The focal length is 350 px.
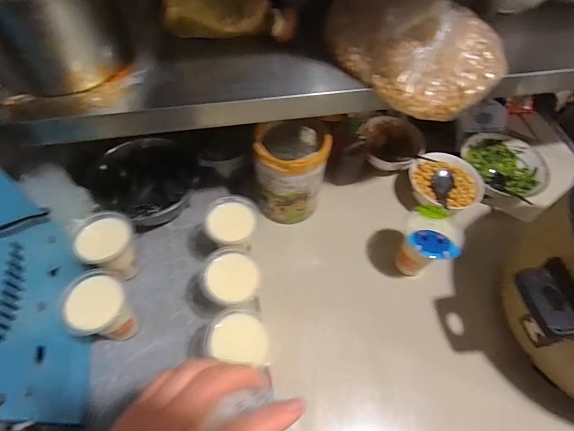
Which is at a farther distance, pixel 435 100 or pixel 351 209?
pixel 351 209

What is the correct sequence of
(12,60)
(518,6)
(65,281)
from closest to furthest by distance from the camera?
1. (12,60)
2. (65,281)
3. (518,6)

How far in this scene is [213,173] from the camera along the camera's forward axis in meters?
0.681

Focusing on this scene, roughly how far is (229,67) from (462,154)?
0.528 meters

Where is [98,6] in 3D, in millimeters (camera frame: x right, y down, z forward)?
(-237, -263, 436)

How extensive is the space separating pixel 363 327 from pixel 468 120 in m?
0.538

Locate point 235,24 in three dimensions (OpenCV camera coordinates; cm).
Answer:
(-7.7, -28.3, 51.5)

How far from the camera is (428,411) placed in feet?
1.718

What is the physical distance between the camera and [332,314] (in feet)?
1.967

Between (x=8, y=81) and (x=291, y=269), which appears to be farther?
(x=291, y=269)

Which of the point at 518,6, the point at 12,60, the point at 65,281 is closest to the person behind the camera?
the point at 12,60

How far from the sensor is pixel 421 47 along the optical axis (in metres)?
0.469

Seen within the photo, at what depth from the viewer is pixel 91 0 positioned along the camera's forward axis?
42.6 centimetres

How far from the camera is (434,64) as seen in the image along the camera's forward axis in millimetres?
471

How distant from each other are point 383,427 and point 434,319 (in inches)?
7.66

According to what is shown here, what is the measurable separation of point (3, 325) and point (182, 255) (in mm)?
306

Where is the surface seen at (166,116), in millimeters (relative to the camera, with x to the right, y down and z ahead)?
(-184, -151, 528)

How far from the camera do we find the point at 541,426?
20.47 inches

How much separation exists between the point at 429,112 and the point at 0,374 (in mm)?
604

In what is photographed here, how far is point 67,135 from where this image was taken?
1.556ft

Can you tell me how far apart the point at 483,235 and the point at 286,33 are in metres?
0.496

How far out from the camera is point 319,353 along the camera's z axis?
0.563 metres
